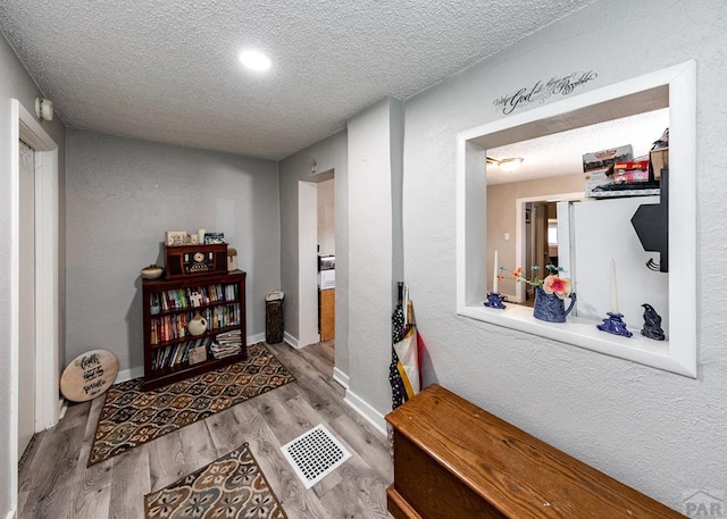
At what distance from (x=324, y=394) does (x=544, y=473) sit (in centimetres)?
176

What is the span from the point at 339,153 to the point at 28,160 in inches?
85.6

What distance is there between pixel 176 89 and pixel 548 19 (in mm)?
2097

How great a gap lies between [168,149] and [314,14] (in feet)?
8.19

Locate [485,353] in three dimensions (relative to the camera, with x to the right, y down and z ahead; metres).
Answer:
(0.68, 0.53, 1.56)

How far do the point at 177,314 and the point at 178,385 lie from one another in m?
0.68

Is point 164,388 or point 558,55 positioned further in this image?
point 164,388

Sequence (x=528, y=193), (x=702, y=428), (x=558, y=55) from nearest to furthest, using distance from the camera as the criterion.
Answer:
(x=702, y=428) < (x=558, y=55) < (x=528, y=193)

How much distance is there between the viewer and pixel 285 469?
5.49 ft

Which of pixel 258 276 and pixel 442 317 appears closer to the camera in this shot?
pixel 442 317

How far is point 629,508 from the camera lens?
1.00m

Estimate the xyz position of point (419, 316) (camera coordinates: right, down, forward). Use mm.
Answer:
(382, 386, 1886)

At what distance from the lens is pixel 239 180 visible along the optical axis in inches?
131

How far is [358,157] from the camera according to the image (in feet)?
7.12

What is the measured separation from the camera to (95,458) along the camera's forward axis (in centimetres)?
175

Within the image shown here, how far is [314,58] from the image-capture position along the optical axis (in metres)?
1.49

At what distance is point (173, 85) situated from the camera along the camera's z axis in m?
1.74

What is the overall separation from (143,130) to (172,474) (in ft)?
8.82

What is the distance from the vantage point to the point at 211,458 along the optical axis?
1.76 metres

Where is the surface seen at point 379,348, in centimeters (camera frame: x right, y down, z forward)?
(12, 66, 206)

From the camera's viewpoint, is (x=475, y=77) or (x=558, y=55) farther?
(x=475, y=77)

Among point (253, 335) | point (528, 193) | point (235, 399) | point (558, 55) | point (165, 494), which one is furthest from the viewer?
point (528, 193)

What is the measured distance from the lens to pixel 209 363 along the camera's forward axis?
2.83 m
